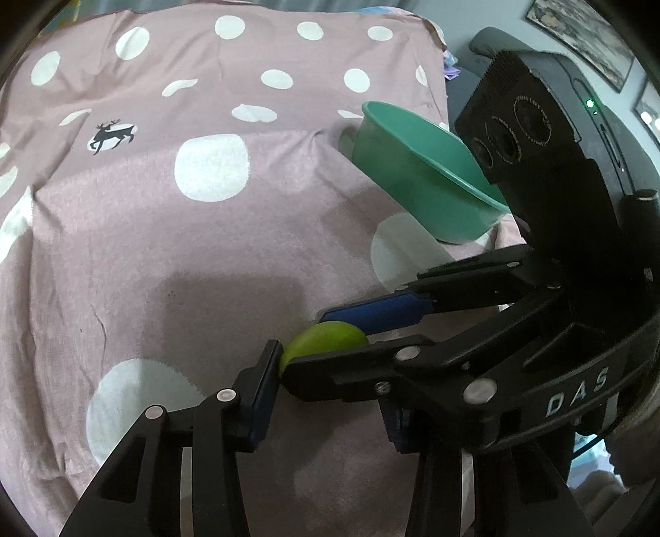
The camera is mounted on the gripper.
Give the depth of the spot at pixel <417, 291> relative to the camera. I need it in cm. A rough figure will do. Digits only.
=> 13
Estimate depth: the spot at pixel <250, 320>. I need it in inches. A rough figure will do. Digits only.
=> 5
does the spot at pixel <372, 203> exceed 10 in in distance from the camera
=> no
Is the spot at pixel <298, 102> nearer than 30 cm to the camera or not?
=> no
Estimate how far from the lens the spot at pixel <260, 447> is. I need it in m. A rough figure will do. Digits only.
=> 0.09
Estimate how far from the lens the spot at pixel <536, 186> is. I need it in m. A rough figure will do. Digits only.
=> 0.07
